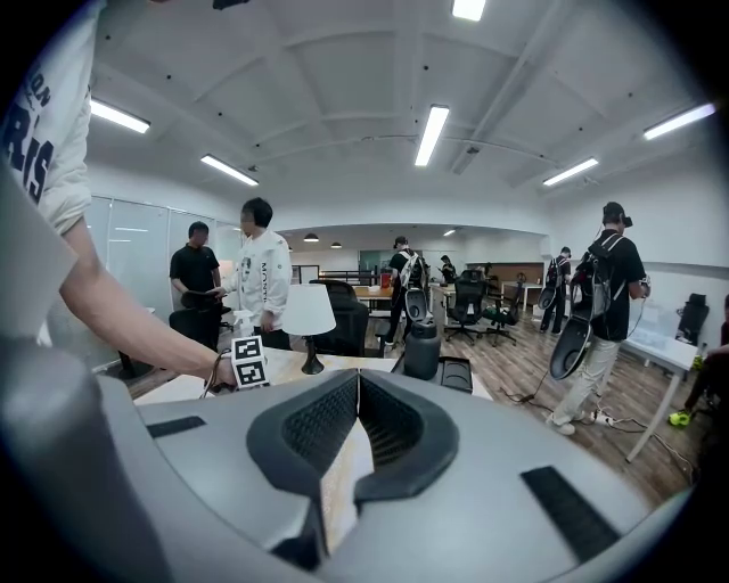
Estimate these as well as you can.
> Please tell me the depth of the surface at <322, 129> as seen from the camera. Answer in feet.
7.9 ft
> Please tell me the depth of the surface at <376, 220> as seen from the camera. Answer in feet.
11.7 ft
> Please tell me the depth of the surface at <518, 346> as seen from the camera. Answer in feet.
6.7 ft
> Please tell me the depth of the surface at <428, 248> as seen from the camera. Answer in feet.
19.8 ft
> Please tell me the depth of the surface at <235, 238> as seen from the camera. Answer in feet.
11.7 ft
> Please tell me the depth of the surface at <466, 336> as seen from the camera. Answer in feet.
8.7 ft
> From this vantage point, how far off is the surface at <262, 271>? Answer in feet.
3.4 ft
